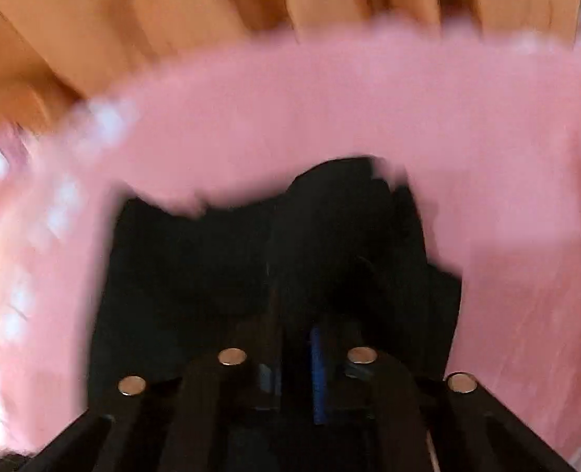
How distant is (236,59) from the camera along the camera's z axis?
1.269ft

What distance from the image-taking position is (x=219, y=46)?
1.221 feet

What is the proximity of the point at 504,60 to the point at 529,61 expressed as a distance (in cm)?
3.1

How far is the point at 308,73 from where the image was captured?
13.05 inches

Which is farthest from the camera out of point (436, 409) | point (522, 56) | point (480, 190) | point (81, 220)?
point (81, 220)

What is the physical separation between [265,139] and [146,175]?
0.152 meters

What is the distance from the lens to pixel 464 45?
282 millimetres

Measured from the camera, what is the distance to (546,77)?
0.219 m

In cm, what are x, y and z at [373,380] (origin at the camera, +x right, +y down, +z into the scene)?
(2.0, 3.6, 7.2)

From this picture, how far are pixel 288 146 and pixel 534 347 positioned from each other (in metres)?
0.253

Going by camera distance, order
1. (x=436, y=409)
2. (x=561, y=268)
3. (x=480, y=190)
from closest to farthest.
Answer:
(x=436, y=409), (x=561, y=268), (x=480, y=190)

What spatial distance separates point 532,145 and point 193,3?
0.398 meters

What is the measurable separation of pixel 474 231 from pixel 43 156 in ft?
2.356

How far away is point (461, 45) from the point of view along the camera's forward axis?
0.283 metres

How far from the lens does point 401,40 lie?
0.316m

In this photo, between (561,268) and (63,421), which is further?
(63,421)

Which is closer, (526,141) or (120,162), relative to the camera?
(526,141)

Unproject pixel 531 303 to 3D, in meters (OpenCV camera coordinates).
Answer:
(0.140, 0.042, 0.147)

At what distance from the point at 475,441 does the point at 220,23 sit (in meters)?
0.443

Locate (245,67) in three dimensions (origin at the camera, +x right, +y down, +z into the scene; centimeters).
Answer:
(-6.0, -21.9, 37.6)

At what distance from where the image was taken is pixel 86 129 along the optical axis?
18.50 inches

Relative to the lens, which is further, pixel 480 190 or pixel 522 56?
pixel 522 56

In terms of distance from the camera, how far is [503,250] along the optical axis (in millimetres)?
169
